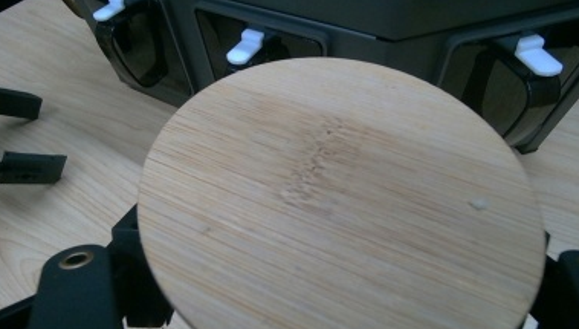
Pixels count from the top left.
**Question:** Distance from camera to the surface at 258,9: does it exceed 300 millimeters?
A. Yes
B. No
**Answer:** B.

**Question:** Can you see whether the surface at 167,51 or the surface at 236,193 is farther from the camera?
A. the surface at 236,193
B. the surface at 167,51
**Answer:** B.

**Question:** Work out how much farther the surface at 436,43 lies from the camera than the surface at 275,123 does.
A. 41 millimeters
B. 104 millimeters
C. 26 millimeters
D. 66 millimeters
**Answer:** D.

